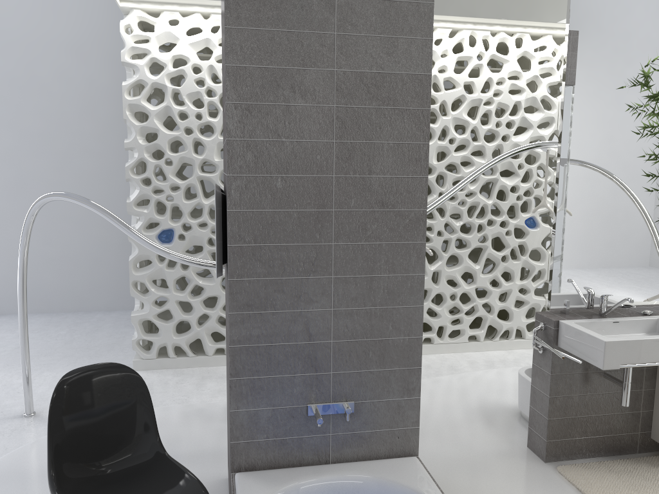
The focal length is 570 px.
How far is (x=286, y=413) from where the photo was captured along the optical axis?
2319 mm

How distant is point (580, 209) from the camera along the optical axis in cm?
326

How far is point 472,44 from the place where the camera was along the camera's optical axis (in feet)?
19.5

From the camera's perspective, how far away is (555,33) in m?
5.43

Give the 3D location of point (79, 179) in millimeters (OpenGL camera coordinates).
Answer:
(-3034, 824, -6925)

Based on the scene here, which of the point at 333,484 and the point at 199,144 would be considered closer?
the point at 333,484

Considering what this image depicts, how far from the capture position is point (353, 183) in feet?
7.36

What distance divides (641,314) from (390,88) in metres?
2.20

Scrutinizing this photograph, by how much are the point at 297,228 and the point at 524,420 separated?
8.24 ft

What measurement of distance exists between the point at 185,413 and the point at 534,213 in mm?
3801

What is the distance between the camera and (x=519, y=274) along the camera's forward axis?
575cm

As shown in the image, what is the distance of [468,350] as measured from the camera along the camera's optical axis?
574cm

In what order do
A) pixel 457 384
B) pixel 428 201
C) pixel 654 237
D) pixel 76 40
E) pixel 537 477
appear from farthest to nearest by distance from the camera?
pixel 76 40 > pixel 428 201 > pixel 457 384 > pixel 654 237 > pixel 537 477

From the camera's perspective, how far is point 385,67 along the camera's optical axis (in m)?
2.20

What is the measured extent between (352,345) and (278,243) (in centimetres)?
52

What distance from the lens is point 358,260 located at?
7.51 ft

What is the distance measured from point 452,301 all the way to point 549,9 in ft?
9.15

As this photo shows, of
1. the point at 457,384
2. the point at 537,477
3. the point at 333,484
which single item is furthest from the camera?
the point at 457,384

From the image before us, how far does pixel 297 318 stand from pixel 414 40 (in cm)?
118

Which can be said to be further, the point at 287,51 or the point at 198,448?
the point at 198,448

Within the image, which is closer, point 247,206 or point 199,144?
point 247,206

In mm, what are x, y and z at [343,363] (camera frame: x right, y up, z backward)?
(57, -478, -2338)

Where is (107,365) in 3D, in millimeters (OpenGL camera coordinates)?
(-943, -502, -2427)
